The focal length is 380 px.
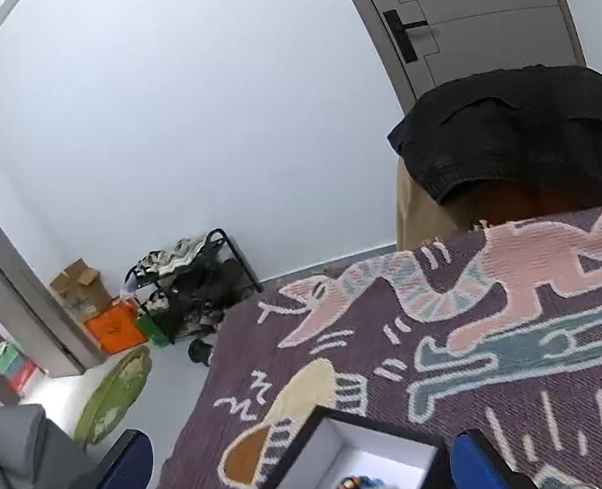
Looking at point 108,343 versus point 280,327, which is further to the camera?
point 108,343

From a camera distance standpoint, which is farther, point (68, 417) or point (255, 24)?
point (68, 417)

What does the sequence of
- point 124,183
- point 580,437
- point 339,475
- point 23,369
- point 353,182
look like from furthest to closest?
point 23,369
point 124,183
point 353,182
point 339,475
point 580,437

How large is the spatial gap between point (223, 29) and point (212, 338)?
1517 mm

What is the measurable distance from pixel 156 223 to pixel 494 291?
1889 mm

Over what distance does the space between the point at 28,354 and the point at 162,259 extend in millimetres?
1934

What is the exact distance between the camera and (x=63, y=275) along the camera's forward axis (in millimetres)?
2214

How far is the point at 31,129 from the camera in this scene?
1733 millimetres

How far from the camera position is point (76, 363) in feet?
7.935

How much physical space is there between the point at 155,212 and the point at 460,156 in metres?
1.730

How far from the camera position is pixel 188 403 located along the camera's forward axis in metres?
1.571

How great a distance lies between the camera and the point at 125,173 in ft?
5.999

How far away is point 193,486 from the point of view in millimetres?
293

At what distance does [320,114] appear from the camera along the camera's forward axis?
1552mm

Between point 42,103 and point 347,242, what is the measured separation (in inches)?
72.98

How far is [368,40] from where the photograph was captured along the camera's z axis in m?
1.356

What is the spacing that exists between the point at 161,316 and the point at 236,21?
1604 mm

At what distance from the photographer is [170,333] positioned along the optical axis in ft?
6.889

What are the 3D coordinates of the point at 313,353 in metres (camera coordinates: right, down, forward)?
(0.013, 0.118, 0.398)

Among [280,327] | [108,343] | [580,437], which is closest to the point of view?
[580,437]

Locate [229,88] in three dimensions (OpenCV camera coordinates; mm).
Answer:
(-305, -701, 1548)

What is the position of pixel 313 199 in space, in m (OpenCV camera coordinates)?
(0.059, -0.210, 1.759)

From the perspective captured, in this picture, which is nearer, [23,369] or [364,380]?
[364,380]
